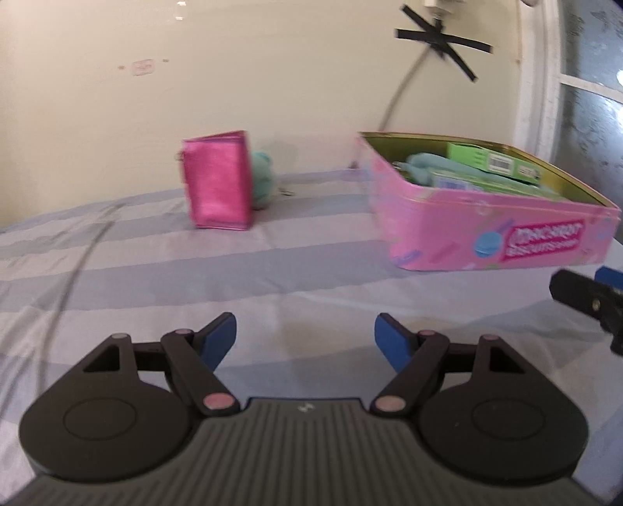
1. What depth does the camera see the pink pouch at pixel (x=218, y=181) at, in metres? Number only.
0.261
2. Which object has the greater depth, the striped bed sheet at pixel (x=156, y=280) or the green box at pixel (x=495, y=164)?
green box
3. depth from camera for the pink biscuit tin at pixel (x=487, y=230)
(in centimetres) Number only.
18.9
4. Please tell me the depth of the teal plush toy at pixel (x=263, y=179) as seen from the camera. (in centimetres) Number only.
32.1
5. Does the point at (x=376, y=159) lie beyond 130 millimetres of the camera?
Yes
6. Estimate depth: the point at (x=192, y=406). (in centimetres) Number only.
6.0
